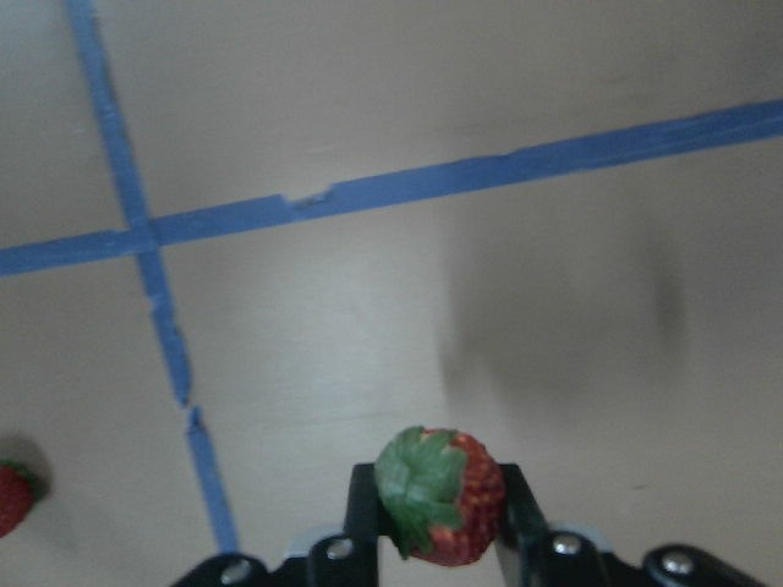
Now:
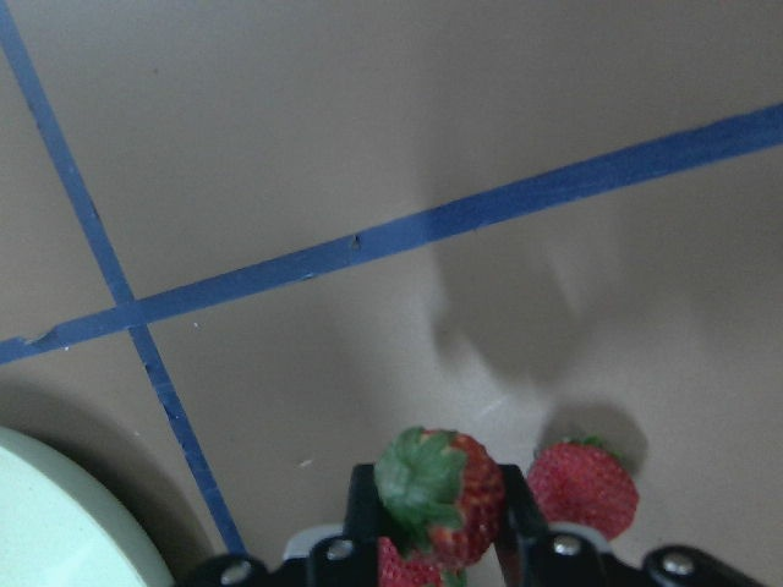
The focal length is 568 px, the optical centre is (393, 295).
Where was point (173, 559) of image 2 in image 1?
out of view
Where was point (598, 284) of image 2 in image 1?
[6, 344]
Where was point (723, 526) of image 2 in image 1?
[103, 537]
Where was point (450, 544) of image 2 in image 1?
moved
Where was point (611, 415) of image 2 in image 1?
[25, 444]
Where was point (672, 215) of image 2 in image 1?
[43, 301]
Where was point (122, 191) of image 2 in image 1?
out of view
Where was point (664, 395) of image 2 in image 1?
[55, 432]
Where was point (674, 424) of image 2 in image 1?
[63, 455]
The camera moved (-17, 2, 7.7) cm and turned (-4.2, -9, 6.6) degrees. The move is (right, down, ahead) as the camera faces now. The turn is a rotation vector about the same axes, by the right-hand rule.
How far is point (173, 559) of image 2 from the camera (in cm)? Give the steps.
Same point in image 1: out of view, so can't triangulate
Estimated depth ≈ 25.4 cm
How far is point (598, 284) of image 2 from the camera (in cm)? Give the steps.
Same point in image 1: (6, 344)
Lens distortion: small
Corrected for the turn = (6, 344) rotated by (4.2, 9, -6.6) degrees = (131, 335)
Shift in x = 131 - 598 = -467 px
Pixels from centre = 131 - 393 = -262 px
Depth = (focal length · move right - pixels from centre · move ahead) / shift = (568 · (-17) - (-262) · 7.7) / (-467) = (-9656 - (-2017.4)) / (-467) = -7638.6 / (-467) = 16.4 cm
